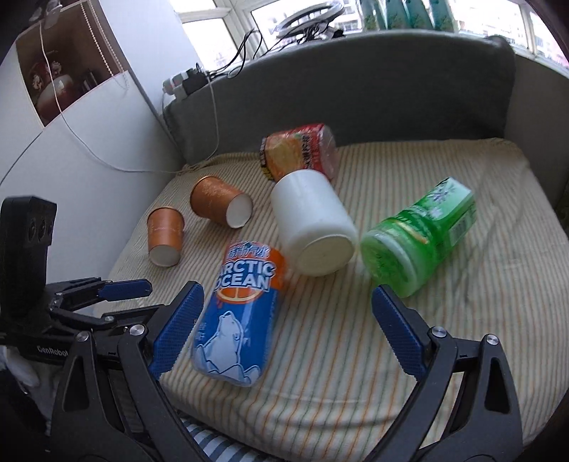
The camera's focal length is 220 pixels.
If this photo were rotated 90 degrees counterclockwise, would the green tea bottle at (404,249) be above or below the orange-labelled cup at (164,222)?
above
If the orange-labelled cup at (164,222) slid sideways at a constant speed, which way, left or right, would get it out of the photo later?
right
Which statement about distance from the camera is true: the white cup at (317,230) is nearer or the orange-labelled cup at (164,222) is nearer?
the white cup is nearer
